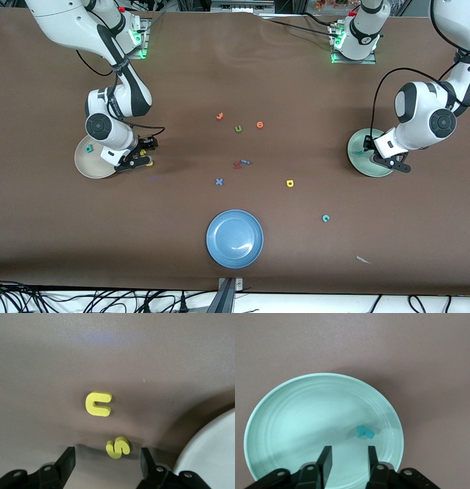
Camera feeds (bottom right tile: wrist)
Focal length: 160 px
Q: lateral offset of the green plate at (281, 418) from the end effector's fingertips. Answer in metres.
Just about 0.091 m left.
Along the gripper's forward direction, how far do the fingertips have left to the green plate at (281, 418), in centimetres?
Close to 4.1 cm.
